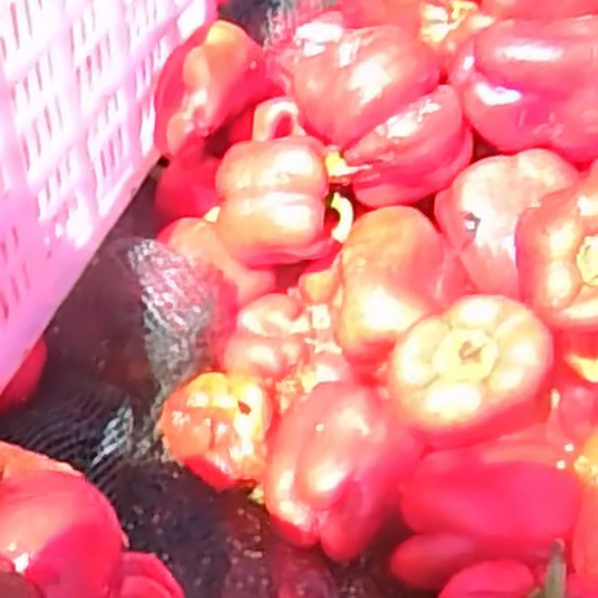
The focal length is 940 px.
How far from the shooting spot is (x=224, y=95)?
70.0cm

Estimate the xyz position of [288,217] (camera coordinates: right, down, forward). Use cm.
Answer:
(-0.9, -5.6, 66.2)

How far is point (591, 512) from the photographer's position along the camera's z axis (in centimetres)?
59.7

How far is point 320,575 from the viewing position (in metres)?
0.632

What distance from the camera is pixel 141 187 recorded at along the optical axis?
2.620 ft

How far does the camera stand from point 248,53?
2.384 ft

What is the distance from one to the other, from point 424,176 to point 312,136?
0.274ft

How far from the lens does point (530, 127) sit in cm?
64.2

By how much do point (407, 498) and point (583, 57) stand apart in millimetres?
293

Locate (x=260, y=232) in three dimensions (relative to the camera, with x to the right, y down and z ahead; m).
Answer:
(-0.029, -0.047, 0.676)

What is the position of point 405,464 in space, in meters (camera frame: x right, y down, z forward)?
(0.065, 0.103, 0.589)

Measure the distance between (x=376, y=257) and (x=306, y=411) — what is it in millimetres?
114

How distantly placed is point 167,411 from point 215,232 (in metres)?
0.140

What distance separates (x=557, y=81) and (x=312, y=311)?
218 mm

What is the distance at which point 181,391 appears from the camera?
66.2 centimetres

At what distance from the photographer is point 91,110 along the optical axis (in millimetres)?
668

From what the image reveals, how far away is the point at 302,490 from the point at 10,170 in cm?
27.4

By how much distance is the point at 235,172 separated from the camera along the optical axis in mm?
683
